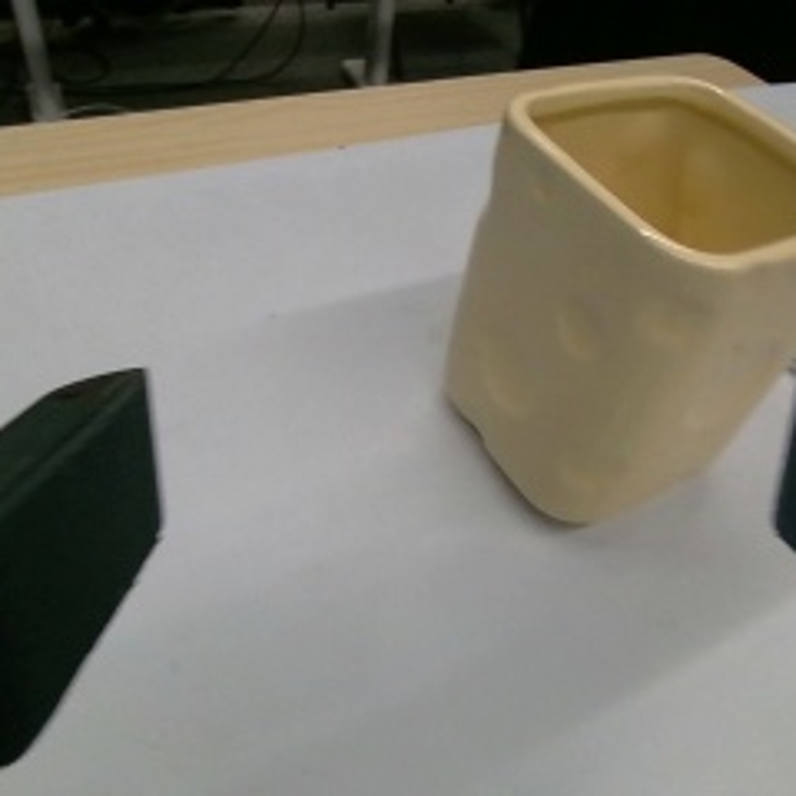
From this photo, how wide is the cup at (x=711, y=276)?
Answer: 9.7 cm.
